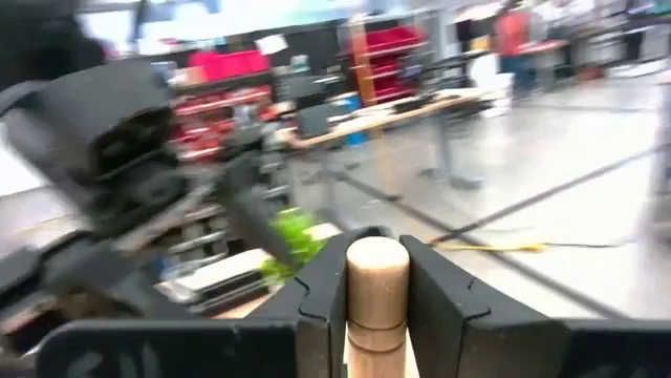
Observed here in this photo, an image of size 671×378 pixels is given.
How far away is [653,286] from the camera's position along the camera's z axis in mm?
1540

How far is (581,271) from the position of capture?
5.644 ft

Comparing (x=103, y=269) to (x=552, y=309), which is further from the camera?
(x=552, y=309)

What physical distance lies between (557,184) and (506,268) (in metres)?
1.236

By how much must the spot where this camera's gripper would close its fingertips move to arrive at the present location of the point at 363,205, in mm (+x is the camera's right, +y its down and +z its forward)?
(228, 112, 2957)

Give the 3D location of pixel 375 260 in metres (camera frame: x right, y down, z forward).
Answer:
(0.010, 0.018, 0.086)

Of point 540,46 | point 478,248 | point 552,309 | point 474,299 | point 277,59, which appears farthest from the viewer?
point 540,46

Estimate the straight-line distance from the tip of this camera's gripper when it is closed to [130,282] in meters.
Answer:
0.140

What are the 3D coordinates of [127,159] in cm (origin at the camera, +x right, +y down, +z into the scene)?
(-12.0, -1.8, 19.2)

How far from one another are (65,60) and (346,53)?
4970 mm

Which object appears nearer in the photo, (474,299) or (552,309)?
(474,299)

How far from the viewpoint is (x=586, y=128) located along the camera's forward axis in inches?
147.88

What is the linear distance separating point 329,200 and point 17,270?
8.888 ft

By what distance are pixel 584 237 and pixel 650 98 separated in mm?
3626

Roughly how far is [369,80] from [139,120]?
4.771 meters

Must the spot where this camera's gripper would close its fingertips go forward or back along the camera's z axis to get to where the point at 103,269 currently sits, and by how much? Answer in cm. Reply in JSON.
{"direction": "forward", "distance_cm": 6.3}

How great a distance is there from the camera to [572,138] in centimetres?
356.3

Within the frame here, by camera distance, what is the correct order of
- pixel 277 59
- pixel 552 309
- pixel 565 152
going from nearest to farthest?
pixel 552 309 → pixel 565 152 → pixel 277 59

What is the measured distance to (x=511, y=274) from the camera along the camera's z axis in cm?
181.4

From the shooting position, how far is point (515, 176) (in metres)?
2.951

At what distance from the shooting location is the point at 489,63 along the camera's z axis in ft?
15.547

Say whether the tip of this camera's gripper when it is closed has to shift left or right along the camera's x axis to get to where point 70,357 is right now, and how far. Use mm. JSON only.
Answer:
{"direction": "left", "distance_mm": 39}

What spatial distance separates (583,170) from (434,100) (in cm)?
140.5

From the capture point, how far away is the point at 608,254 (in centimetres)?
179.4

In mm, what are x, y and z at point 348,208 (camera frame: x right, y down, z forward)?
(106, 158, 3056)

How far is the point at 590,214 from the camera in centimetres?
217.0

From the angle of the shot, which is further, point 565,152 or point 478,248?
point 565,152
